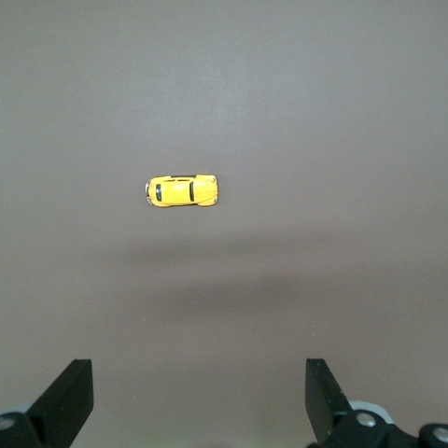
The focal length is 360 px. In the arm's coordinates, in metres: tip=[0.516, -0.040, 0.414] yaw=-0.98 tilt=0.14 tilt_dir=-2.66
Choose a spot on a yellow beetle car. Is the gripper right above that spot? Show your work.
Yellow beetle car: pixel (181, 191)
Spot straight below the gripper: (220, 207)
Gap right in the picture ≈ -0.056 m
Gap up in the picture ≈ 0.031 m
Picture right, in the arm's axes = (cos(yaw), sin(yaw)) = (cos(-0.98), sin(-0.98)) = (0.557, -0.830)
Picture up, in the arm's axes = (-sin(yaw), cos(yaw)) = (0.830, 0.557)
Move = gap right × picture right + gap up × picture up = -0.056 × (0.557, -0.830) + 0.031 × (0.830, 0.557) = (-0.005, 0.064) m
Target = tip + move = (0.516, -0.040) + (-0.005, 0.064) = (0.511, 0.024) m
Length of the move = √((-0.005)² + 0.064²) = 0.064 m
Lined up (within 0.02 m)? 0.064 ≥ 0.02, so no
